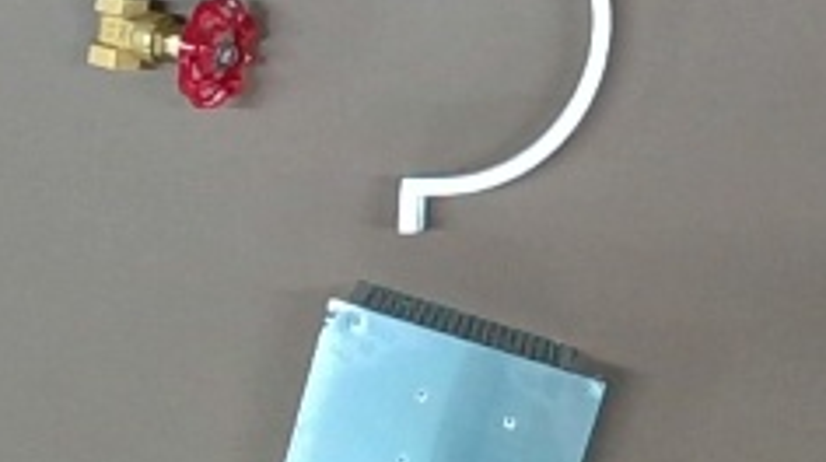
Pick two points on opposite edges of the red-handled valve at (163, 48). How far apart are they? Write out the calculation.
Physical size ≈ 7.5 cm
Edges: (92, 46), (257, 52)
Apparent size = √((257 - 92)² + (52 - 46)²) = 165 px
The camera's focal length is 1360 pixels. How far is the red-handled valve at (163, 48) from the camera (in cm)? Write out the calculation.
Depth = focal length · physical size / apparent size = 1360 · 7.5 / 165 = 61.8 cm
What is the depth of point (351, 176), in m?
0.642
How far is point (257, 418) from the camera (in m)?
0.662
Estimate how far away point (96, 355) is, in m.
0.663
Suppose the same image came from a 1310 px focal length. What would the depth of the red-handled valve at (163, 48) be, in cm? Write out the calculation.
Depth = focal length · physical size / apparent size = 1310 · 7.5 / 165 = 59.5 cm
